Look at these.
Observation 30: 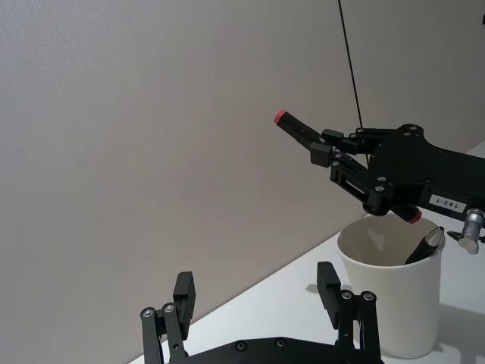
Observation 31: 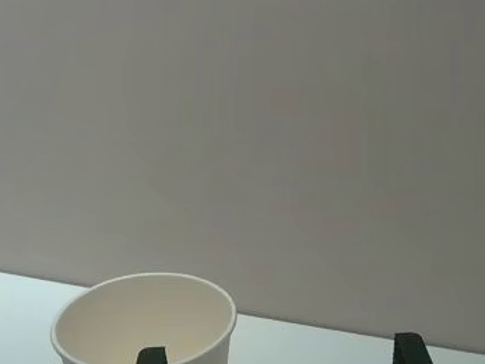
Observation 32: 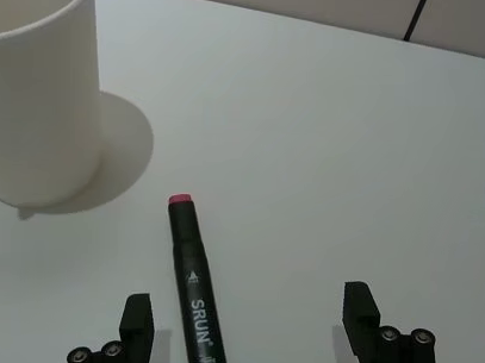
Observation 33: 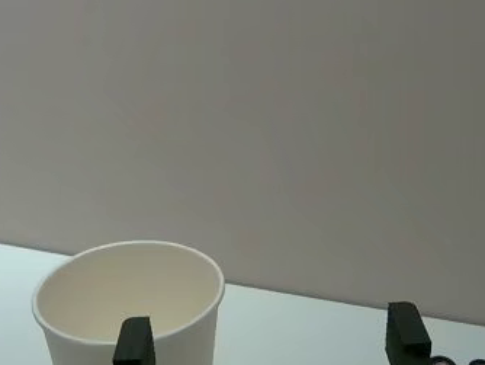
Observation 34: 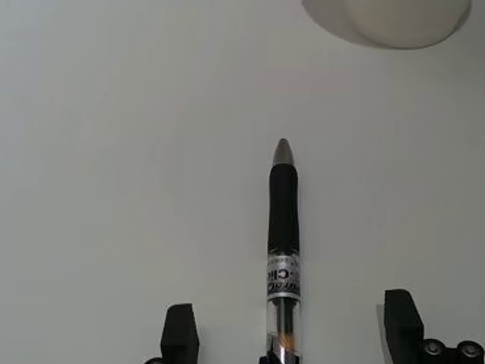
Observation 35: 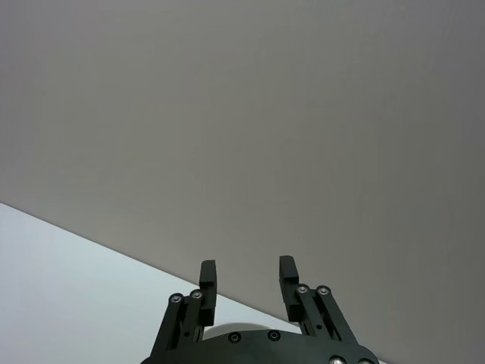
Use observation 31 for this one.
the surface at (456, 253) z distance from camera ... 0.40 meters
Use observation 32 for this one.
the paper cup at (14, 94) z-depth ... 0.17 meters
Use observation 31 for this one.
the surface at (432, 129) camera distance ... 0.38 meters
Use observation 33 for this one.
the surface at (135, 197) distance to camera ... 0.48 meters
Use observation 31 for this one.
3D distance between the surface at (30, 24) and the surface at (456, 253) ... 0.38 meters
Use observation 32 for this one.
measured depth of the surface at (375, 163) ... 0.28 meters
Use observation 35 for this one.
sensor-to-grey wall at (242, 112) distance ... 0.33 meters
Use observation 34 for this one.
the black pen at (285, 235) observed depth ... 0.20 meters
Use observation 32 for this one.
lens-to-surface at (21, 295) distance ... 0.22 meters
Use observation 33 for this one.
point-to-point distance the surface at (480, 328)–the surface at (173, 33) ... 0.31 meters
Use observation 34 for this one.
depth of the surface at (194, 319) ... 0.18 meters
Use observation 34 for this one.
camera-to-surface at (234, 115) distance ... 0.24 meters
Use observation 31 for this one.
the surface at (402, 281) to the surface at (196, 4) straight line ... 0.26 meters
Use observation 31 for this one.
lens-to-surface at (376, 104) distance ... 0.38 meters
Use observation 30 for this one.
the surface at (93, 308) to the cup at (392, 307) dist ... 0.31 meters
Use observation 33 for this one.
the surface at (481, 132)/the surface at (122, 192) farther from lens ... the surface at (122, 192)
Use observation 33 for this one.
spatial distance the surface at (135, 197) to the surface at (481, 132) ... 0.27 meters
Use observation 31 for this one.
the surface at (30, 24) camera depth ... 0.45 meters
